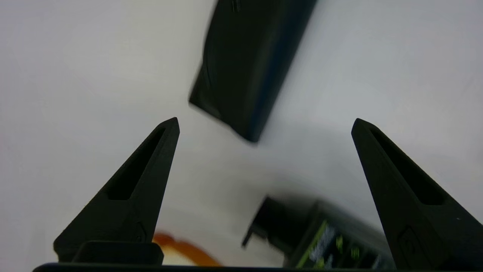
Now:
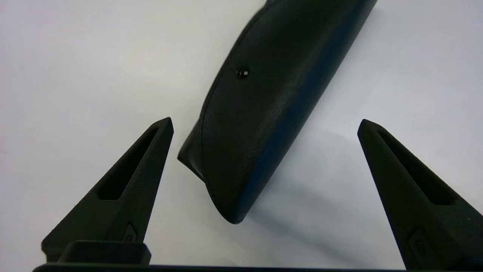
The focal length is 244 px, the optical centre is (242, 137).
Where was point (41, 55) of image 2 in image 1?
[52, 47]
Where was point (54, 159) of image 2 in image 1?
[83, 139]
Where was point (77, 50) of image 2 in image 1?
[85, 36]
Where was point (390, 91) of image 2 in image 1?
[382, 22]
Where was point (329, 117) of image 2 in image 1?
[329, 56]
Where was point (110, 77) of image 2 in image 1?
[121, 56]
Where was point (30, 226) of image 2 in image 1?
[74, 201]
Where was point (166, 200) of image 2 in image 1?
[192, 156]
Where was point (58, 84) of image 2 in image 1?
[73, 71]
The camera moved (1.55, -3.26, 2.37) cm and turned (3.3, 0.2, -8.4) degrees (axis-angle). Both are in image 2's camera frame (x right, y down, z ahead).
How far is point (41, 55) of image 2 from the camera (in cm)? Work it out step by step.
Same point in image 1: (52, 47)
Lens distortion: small
Without the rotation = (52, 47) rotated by (-3.3, -0.2, 8.4) degrees = (69, 36)
Disparity in x = 69 - 41 = 28 px
Pixels from centre = 69 - 242 = -173 px
Depth = (focal length * move right - pixels from centre * move ahead) / disparity = (244 * 1.55 - (-173) * 2.37) / 28 = (378.2 - (-410.01)) / 28 = 788.21 / 28 = 28.2 cm
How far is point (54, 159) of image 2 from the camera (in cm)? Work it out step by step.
Same point in image 1: (83, 139)
Lens distortion: small
Without the rotation = (83, 139) rotated by (-3.3, -0.2, 8.4) degrees = (82, 130)
Disparity in y = 130 - 159 = -29 px
Pixels from centre = 130 - 137 = -7 px
Depth = (focal length * move down - pixels from centre * move ahead) / disparity = (244 * (-3.26) - (-7) * 2.37) / (-29) = (-795.44 - (-16.59)) / (-29) = -778.85 / (-29) = 26.9 cm
